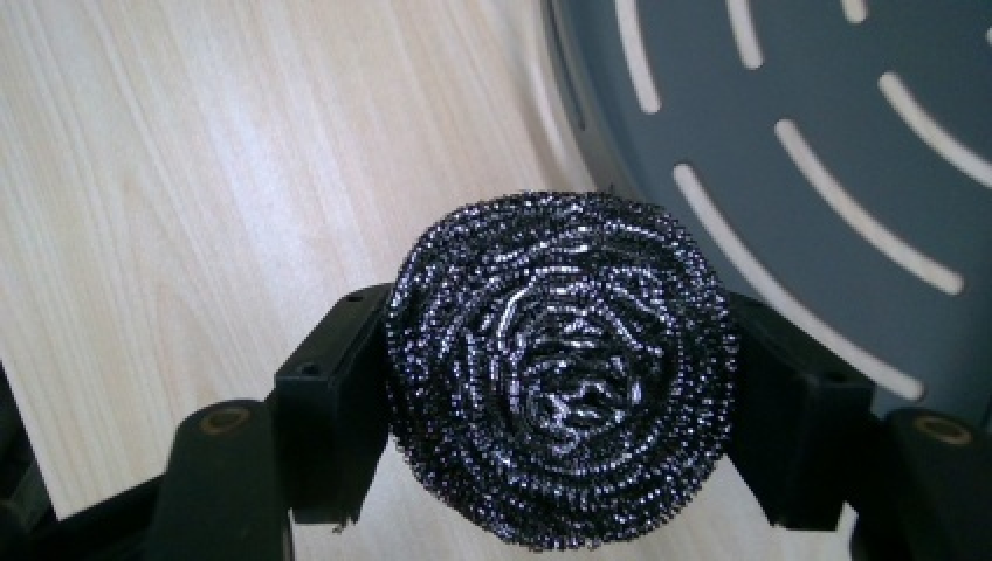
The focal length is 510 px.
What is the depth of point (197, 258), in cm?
19.2
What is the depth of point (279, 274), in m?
0.191
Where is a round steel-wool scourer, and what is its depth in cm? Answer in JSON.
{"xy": [562, 340], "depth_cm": 6.4}
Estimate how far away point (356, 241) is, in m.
0.191
